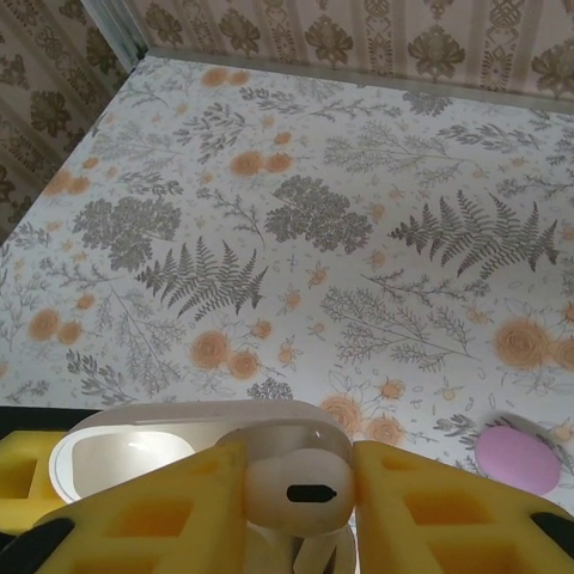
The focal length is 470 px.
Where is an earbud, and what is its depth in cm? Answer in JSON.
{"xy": [299, 493], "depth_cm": 8.5}
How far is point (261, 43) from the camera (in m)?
0.665
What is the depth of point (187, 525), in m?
0.062
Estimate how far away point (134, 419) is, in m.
0.090
